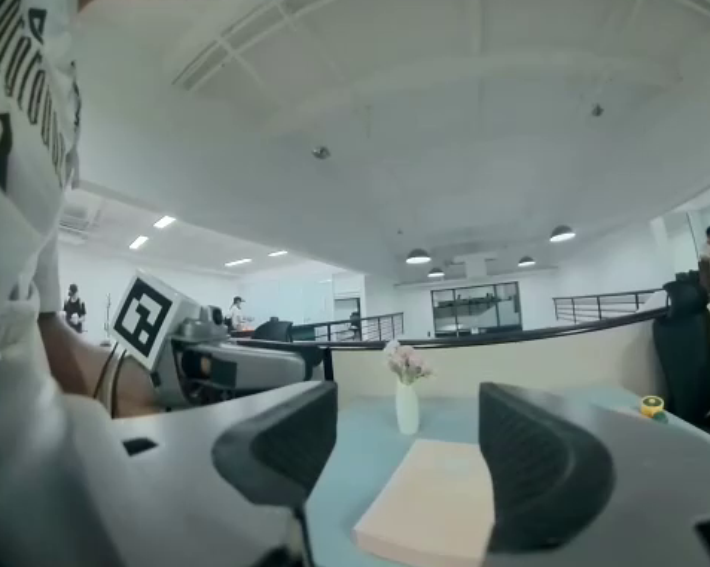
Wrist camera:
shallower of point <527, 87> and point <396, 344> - point <396, 344>
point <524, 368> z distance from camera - 0.76 m
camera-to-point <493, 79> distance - 1.67 m
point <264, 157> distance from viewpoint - 2.87 m
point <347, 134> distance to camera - 2.89 m
